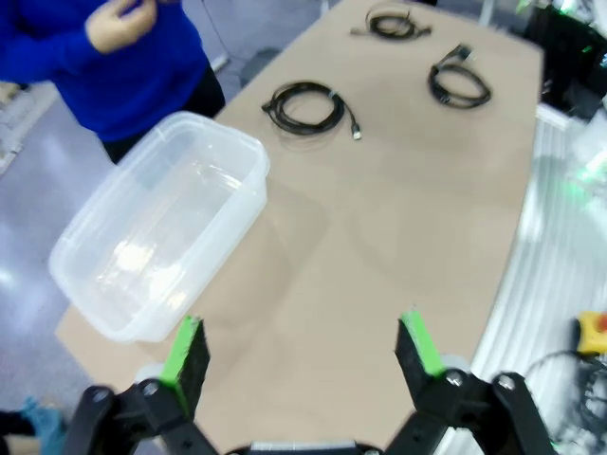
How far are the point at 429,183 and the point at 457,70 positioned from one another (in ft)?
1.131

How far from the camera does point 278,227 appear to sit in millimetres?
531

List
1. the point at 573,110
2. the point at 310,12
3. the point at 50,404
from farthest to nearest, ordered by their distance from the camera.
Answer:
the point at 310,12 > the point at 573,110 > the point at 50,404

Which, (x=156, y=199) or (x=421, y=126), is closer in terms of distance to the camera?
(x=156, y=199)

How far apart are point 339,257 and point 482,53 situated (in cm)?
65.8

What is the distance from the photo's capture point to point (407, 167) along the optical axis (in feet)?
1.834

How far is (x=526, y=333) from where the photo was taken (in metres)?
0.543

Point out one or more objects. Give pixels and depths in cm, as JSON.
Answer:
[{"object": "coils", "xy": [305, 106], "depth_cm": 64.7}]

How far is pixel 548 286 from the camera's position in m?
0.576

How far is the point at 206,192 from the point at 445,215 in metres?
0.393

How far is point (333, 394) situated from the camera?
0.413m

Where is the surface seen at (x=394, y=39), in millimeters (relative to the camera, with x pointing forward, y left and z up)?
(732, -223, 477)

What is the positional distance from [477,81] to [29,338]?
89.04 inches

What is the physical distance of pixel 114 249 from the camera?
0.515 metres

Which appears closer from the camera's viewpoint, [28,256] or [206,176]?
[206,176]

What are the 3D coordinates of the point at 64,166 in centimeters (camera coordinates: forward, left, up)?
(197.7, 168.0, 47.2)

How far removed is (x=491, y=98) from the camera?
62.2cm

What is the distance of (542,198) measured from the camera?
2.176ft
